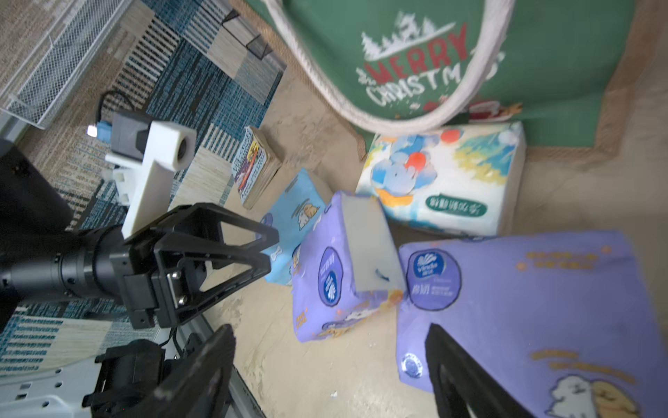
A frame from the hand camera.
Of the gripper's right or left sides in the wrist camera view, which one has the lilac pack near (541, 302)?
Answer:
right
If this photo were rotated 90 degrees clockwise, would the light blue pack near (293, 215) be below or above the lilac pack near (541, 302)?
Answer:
above
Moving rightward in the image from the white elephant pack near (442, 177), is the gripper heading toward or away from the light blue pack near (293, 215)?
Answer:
away from
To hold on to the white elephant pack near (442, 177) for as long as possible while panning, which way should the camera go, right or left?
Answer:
right
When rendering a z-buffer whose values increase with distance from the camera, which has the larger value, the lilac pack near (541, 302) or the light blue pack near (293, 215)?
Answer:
the light blue pack
